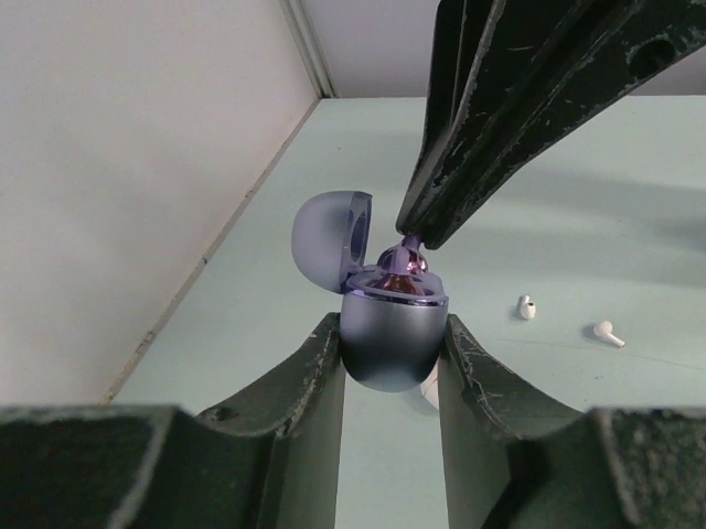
Prompt: How much depth separates the purple charging case at x=392, y=336 from point x=206, y=224? Roughly is fine.
Response: My estimate is 60 cm.

Prompt: I want the depth gap: how far behind point x=25, y=120 is point x=117, y=302? Roughly is fine.
Response: The gap is 11 cm.

Prompt: Tell me the distance between point x=651, y=214 and the purple charging case at x=392, y=336. Roughly is fine.
Response: roughly 53 cm

Prompt: What depth does the camera see the white earbuds at x=526, y=308 at? Roughly is fine.
Response: The depth is 48 cm.

Prompt: What's the spatial distance between the white earbuds at x=526, y=308 and point x=41, y=36? Roughly is fine.
Response: My estimate is 56 cm.

Prompt: Estimate how far from the lens point x=154, y=391 is. Roughly is fine.
Response: Its depth is about 58 cm.

Prompt: What's the z-distance of point x=651, y=214 from the camera? Roughly is fine.
Response: Close to 51 cm.

Prompt: how far away is point x=316, y=249 from the camera in this shot
Roughly is fine.
Response: Approximately 12 cm.

